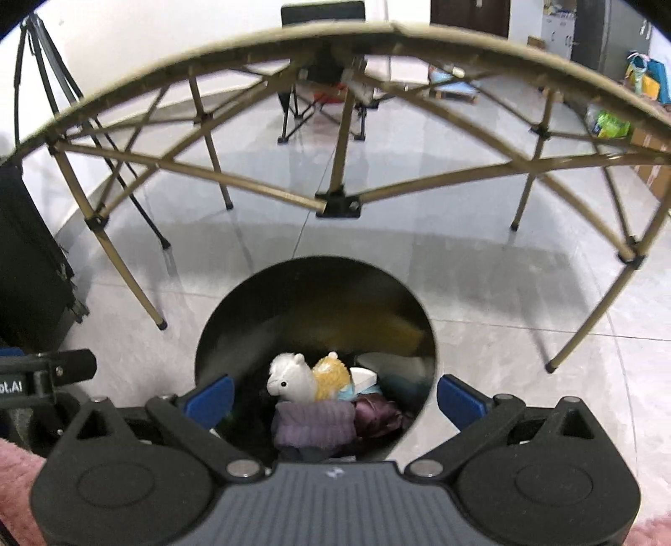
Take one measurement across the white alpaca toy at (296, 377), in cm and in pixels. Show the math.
Real size ≈ 6.1 cm
Opposite edges: (269, 375), (315, 379)
Size in pixels = √((315 − 269)² + (379 − 375)²) = 46 px
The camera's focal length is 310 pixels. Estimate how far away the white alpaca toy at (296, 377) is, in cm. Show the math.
Depth = focal length × real size ÷ size in pixels = 310 × 6.1 ÷ 46 = 41.1 cm
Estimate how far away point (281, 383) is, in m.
0.386
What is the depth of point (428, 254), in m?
0.701
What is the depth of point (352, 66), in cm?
19.4
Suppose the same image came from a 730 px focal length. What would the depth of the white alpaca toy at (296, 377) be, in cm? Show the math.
Depth = focal length × real size ÷ size in pixels = 730 × 6.1 ÷ 46 = 96.8 cm
